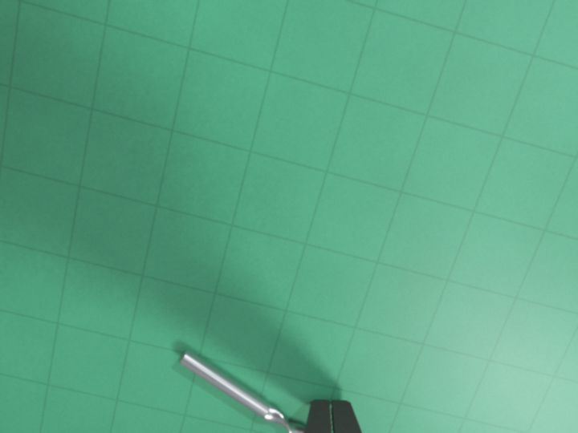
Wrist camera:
The surface at column 267, row 406 and the surface at column 299, row 72 sit about 96 mm from each other.
Of the pair the surface at column 267, row 406 and the surface at column 178, row 6, the one farther out is the surface at column 267, row 406.
Measured from the camera, the farther of the surface at column 390, row 19 and the surface at column 10, row 323 is the surface at column 10, row 323.
Taking depth into account, the surface at column 110, row 49 and the surface at column 178, row 6 are 20 mm apart.
Taking depth into account, the surface at column 513, row 309 and the surface at column 390, row 19 are 88 mm apart.
From where the picture was taken, the surface at column 299, row 72 is about 119 mm away.
